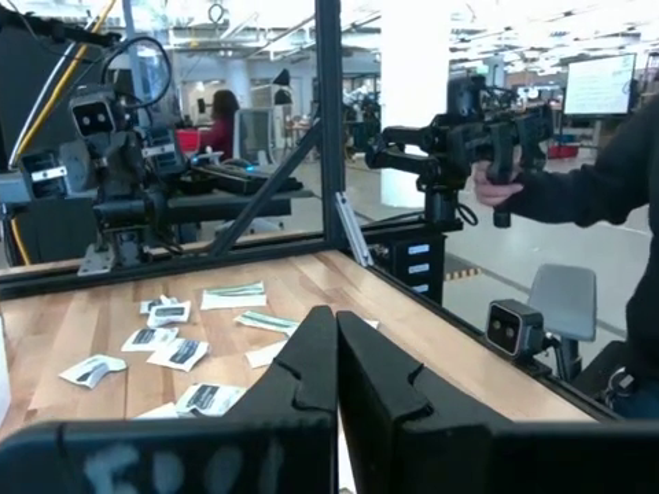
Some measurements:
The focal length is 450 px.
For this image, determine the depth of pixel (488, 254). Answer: 254.1 centimeters.
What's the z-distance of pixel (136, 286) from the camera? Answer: 65.0 centimeters.
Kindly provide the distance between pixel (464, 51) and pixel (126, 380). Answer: 448.5 centimeters.
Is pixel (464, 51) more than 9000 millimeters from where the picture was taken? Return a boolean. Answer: False
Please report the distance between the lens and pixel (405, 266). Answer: 89.2 centimeters.
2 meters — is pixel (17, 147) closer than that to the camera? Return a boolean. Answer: True
